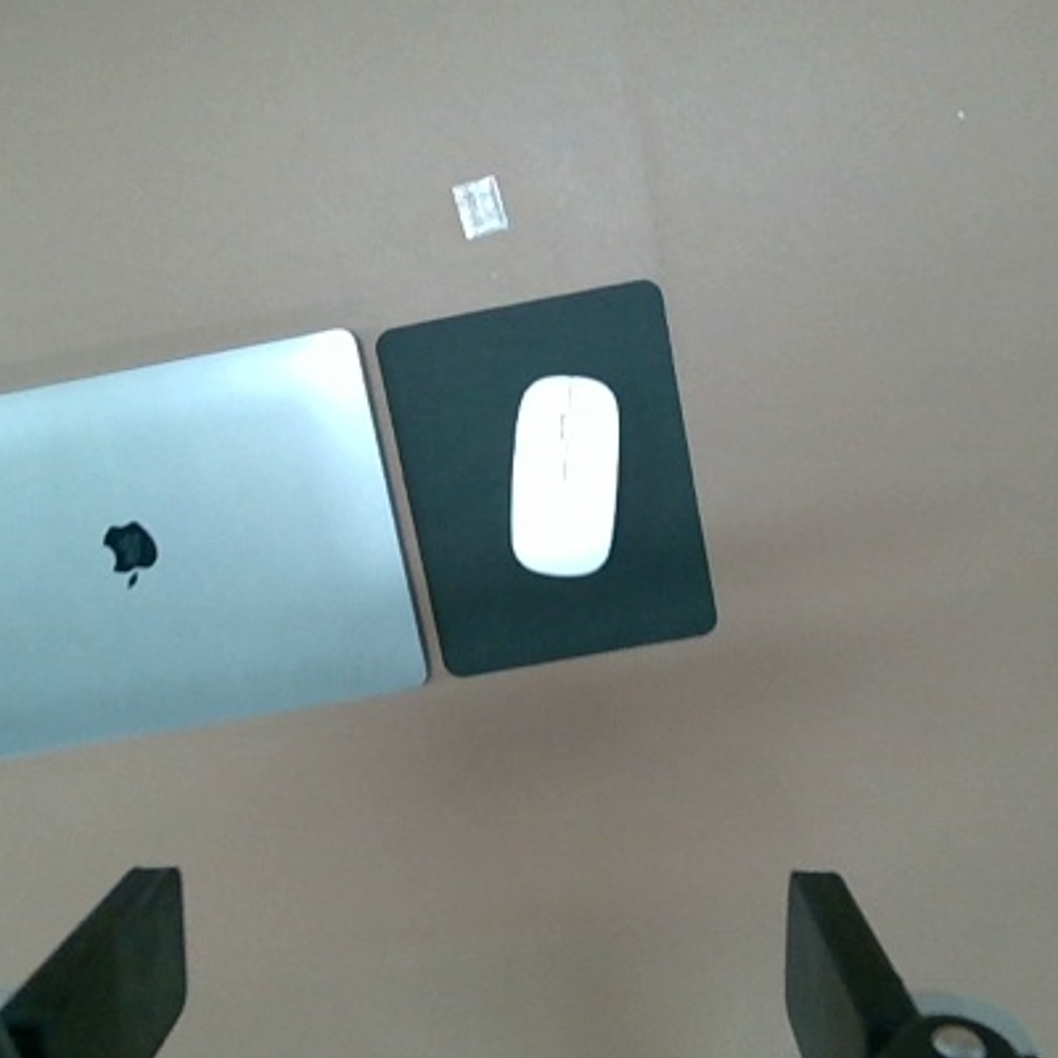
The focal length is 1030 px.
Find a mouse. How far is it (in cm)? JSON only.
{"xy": [567, 472], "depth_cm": 58.4}
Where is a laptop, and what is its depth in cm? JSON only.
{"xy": [138, 543], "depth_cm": 59.5}
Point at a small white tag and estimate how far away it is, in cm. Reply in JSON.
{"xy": [480, 207], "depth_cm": 56.3}
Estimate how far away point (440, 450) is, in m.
0.586
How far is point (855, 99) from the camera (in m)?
0.548
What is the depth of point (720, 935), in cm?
63.1
